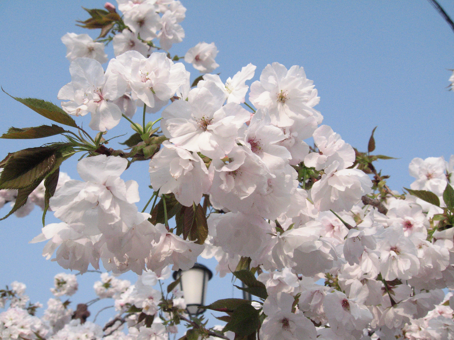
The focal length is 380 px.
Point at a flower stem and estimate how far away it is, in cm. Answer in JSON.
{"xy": [165, 212], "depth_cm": 22.8}
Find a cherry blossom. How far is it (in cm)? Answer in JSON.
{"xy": [204, 122], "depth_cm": 20.8}
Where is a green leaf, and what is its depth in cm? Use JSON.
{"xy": [47, 110], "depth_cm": 21.5}
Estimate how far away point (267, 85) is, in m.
0.254
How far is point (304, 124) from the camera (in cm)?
25.3
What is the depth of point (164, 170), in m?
0.202
